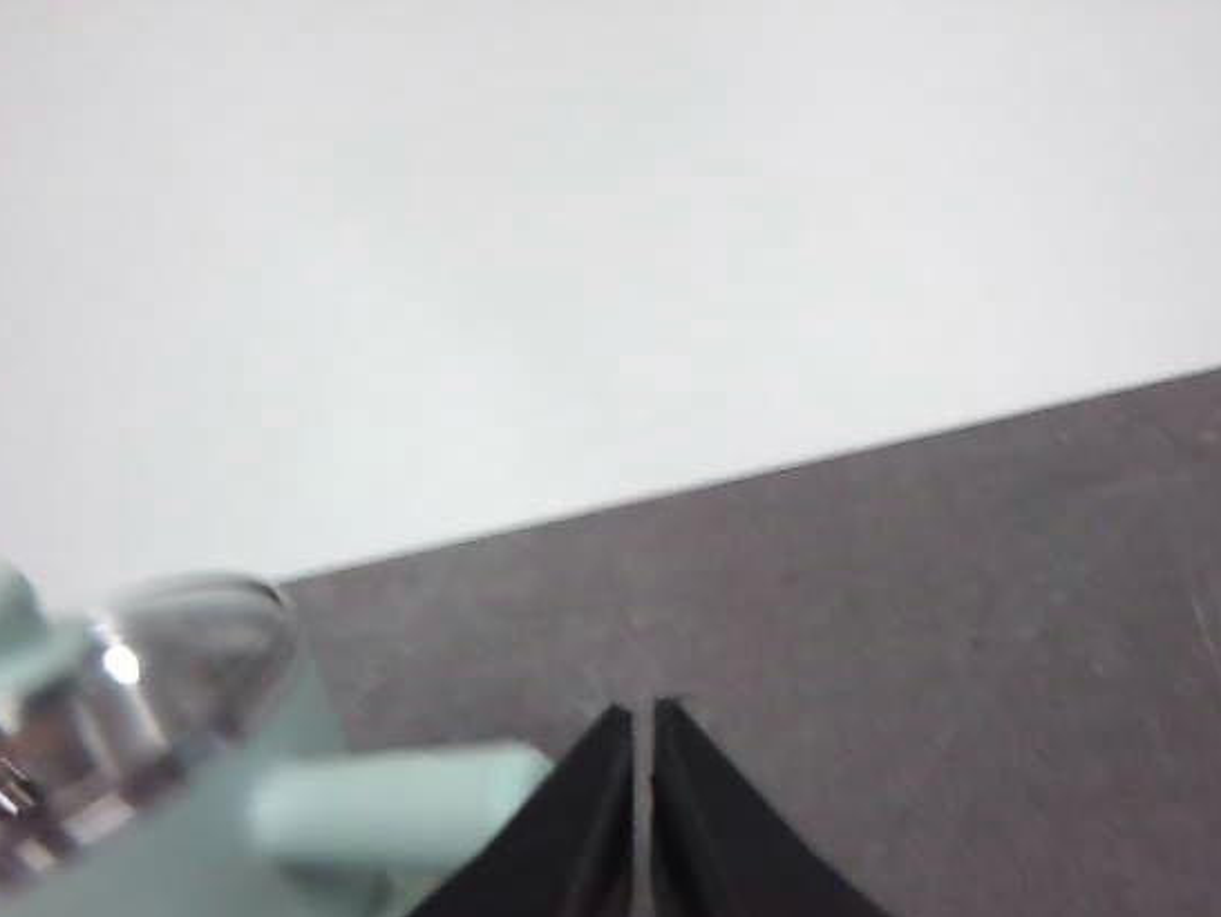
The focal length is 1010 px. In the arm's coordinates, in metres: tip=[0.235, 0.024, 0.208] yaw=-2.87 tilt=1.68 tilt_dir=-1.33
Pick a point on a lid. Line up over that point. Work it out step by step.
Lid: at (95, 678)
Going straight down, the gripper lands: below the picture
Gap right in the picture ~ -0.181 m
Gap up in the picture ~ 0.174 m
Picture right, in the arm's axes = (cos(yaw), sin(yaw)) = (cos(-2.87), sin(-2.87)) = (-0.963, -0.268)
Picture up, in the arm's axes = (-sin(yaw), cos(yaw)) = (0.268, -0.963)
Move = gap right * picture right + gap up * picture up = -0.181 * (-0.963, -0.268) + 0.174 * (0.268, -0.963) = (0.221, -0.119) m
New position = tip + move = (0.235, 0.024) + (0.221, -0.119) = (0.456, -0.095) m
Length of the move = sqrt(0.221**2 + (-0.119)**2) = 0.251 m
Lined up to begin with (within 0.02 m)? 0.251 >= 0.02, so no
